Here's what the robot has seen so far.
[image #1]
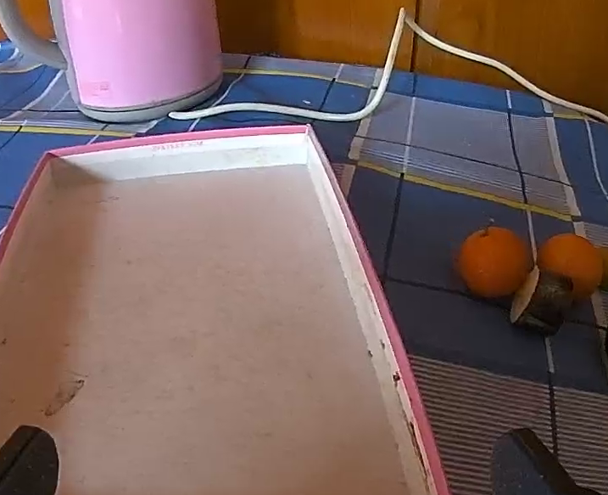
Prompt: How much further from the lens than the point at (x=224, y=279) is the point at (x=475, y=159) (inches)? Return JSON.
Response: {"answer_in": 5.0}

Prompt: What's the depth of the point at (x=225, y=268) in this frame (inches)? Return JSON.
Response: {"answer_in": 11.0}

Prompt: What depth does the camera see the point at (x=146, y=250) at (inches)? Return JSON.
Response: {"answer_in": 11.4}

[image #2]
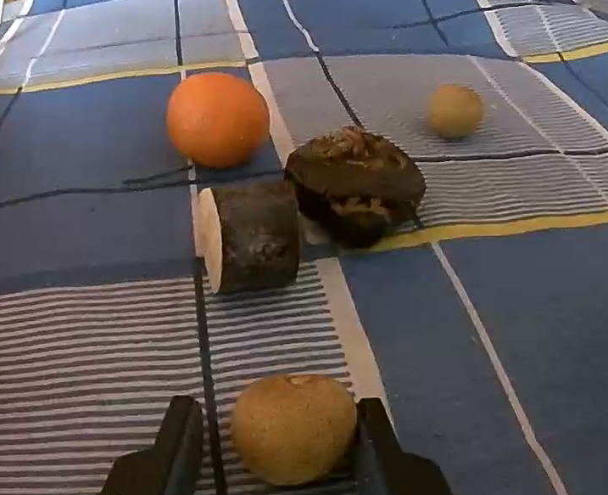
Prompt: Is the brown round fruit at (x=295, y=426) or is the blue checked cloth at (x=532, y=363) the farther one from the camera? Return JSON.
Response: {"answer": "blue checked cloth"}

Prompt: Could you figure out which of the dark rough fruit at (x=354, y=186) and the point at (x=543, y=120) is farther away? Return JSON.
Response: {"answer": "point at (x=543, y=120)"}

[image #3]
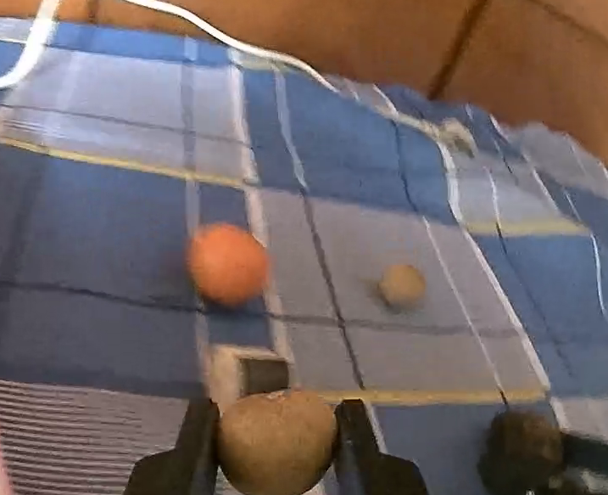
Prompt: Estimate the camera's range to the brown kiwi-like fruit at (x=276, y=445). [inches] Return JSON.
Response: {"answer_in": 3.9}

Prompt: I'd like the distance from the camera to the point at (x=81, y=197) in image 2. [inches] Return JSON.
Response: {"answer_in": 7.4}

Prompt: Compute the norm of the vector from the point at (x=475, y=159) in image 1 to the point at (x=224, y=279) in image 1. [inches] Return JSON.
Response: {"answer_in": 9.4}

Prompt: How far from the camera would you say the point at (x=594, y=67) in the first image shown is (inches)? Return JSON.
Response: {"answer_in": 19.0}

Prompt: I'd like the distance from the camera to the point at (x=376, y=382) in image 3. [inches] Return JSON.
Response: {"answer_in": 10.0}

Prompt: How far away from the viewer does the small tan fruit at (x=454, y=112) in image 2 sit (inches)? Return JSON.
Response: {"answer_in": 8.6}

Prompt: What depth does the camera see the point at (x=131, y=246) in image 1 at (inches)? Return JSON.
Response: {"answer_in": 11.5}

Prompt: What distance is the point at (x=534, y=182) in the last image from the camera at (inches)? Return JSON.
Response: {"answer_in": 20.7}

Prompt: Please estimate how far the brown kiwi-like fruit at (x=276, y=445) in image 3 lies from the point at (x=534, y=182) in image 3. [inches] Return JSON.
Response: {"answer_in": 20.1}

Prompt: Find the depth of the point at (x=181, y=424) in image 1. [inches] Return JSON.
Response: {"answer_in": 8.0}

